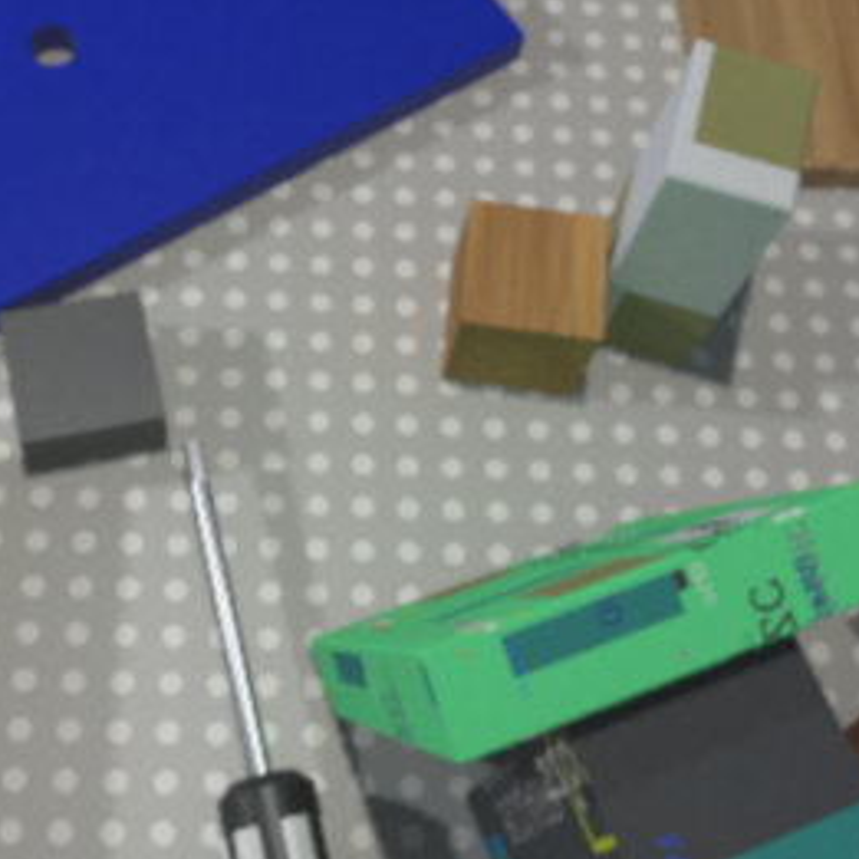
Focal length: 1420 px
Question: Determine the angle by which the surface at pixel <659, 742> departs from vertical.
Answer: 90 deg.

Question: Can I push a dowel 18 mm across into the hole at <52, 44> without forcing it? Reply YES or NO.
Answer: NO.

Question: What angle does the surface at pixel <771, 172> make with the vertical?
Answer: 90 deg.

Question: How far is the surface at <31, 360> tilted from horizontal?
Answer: 0 deg.

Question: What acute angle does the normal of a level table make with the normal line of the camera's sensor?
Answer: 24 deg.

